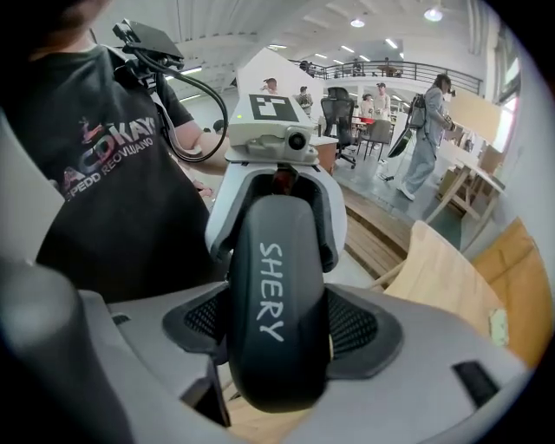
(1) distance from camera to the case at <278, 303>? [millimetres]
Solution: 73
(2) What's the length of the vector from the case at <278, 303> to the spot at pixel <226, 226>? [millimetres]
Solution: 60
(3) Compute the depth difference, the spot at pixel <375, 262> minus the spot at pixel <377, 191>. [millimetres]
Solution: -433
